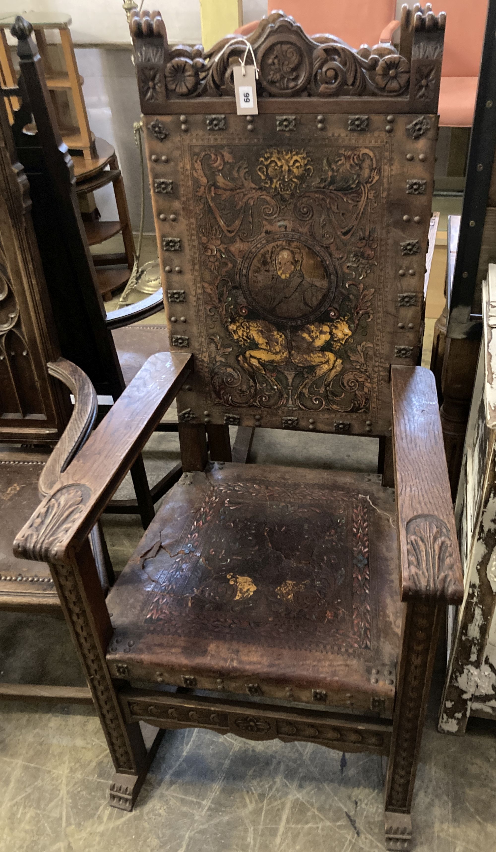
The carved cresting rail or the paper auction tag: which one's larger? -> the carved cresting rail
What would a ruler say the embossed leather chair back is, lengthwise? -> 80 centimetres
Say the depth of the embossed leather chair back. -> 166 centimetres
